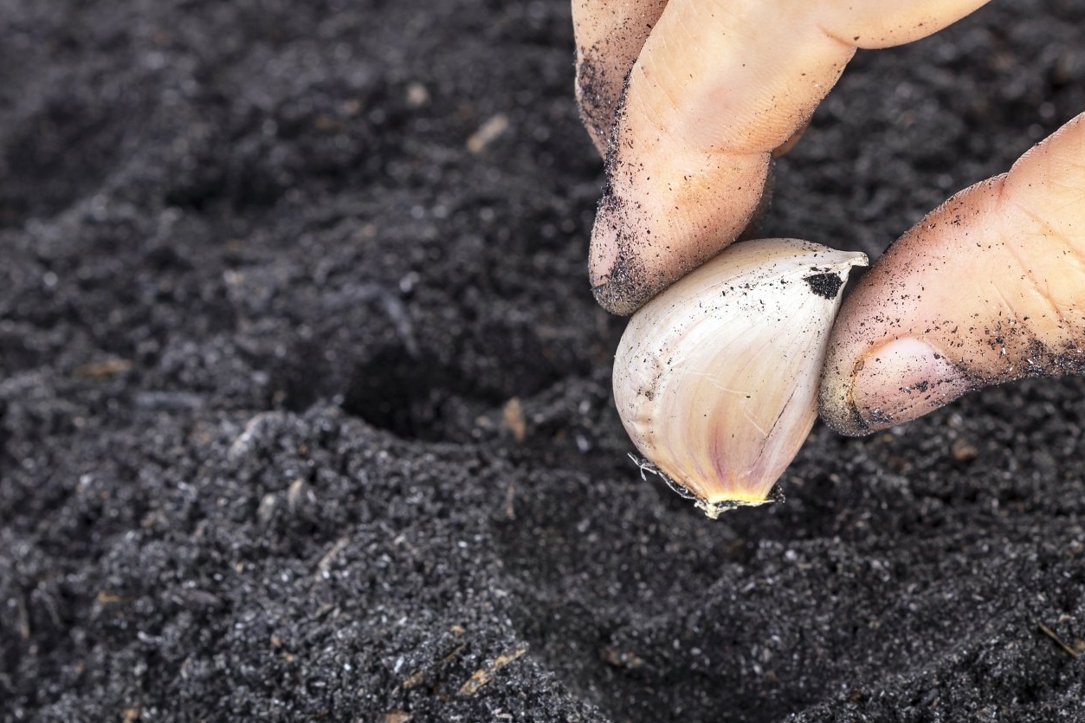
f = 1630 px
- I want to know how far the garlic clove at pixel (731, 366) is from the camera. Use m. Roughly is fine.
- approx. 0.17 metres
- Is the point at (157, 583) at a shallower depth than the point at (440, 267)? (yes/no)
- yes
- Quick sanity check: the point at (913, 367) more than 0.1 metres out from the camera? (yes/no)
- yes
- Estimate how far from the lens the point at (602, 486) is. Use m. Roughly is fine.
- approx. 0.20 metres
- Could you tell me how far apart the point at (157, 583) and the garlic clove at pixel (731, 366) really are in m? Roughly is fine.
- approx. 0.08 metres
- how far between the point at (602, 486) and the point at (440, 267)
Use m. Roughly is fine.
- approx. 0.04 metres
